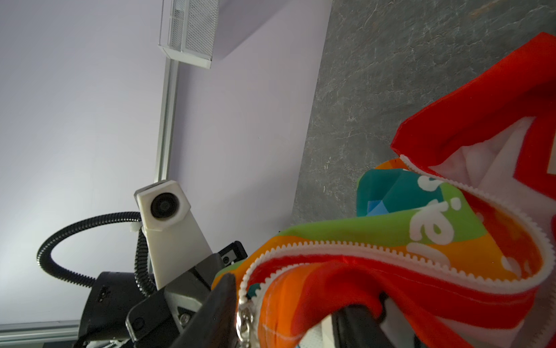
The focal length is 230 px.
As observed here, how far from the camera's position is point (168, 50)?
0.450 metres

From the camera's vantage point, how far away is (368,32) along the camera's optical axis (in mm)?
408

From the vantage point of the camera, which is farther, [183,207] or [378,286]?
[183,207]

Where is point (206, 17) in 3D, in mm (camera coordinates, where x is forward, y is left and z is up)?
(432, 141, 292)

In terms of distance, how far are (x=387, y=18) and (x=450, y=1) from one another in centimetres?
11.7

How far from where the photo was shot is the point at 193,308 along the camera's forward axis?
0.157 m

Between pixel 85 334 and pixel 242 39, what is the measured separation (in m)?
0.618

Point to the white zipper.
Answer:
(375, 252)

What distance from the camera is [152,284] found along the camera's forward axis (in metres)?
0.210

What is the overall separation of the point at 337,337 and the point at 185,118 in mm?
634

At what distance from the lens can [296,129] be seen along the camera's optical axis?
0.700m

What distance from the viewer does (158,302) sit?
17.8 cm

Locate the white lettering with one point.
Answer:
(435, 227)

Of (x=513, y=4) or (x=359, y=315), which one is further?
(x=513, y=4)

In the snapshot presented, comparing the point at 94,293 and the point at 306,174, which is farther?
the point at 306,174

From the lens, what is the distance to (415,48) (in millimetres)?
303

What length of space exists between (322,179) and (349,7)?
0.368 m

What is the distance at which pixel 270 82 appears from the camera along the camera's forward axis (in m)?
0.646

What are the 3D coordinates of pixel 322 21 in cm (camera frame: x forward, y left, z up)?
(63.6, -13.1, 42.4)
